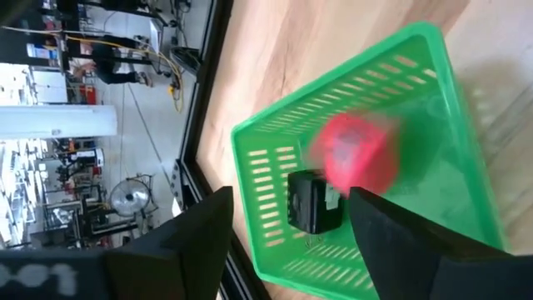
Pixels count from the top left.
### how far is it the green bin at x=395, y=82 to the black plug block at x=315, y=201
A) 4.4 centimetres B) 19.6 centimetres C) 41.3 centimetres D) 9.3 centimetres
D

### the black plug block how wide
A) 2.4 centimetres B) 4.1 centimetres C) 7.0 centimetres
B

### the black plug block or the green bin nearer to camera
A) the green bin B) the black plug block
A

